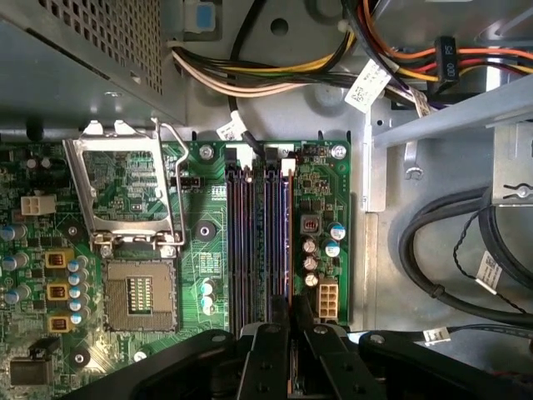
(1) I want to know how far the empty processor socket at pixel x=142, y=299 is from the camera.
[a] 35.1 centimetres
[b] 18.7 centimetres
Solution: [b] 18.7 centimetres
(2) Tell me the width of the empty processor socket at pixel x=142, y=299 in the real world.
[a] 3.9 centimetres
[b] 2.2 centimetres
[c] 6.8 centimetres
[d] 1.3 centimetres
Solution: [a] 3.9 centimetres
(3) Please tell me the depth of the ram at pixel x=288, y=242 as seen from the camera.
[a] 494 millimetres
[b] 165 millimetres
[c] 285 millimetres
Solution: [b] 165 millimetres
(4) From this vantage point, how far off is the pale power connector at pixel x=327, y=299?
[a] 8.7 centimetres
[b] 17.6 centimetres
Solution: [b] 17.6 centimetres
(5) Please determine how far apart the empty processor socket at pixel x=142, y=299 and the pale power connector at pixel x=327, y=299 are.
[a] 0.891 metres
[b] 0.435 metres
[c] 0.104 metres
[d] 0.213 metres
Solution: [c] 0.104 metres
